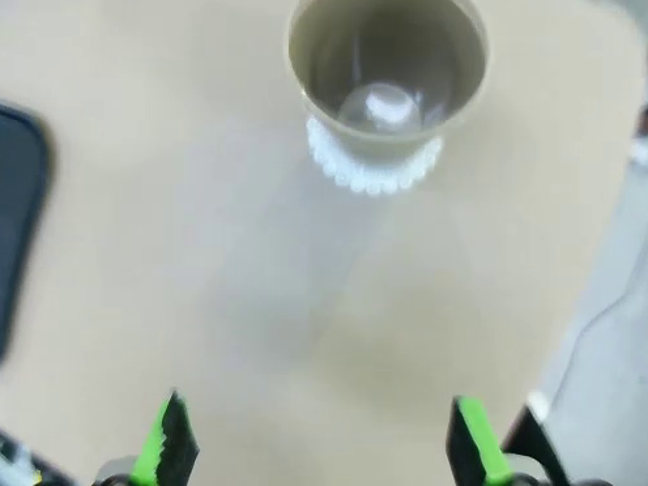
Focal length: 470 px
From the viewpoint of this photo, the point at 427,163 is 12.9 in away.
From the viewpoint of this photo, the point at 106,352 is 14.2 in away.
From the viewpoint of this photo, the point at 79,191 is 14.1 in away.
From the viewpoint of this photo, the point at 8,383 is 14.7 in away.
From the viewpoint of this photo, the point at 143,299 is 14.0 in away.
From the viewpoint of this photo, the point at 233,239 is 13.6 in away.
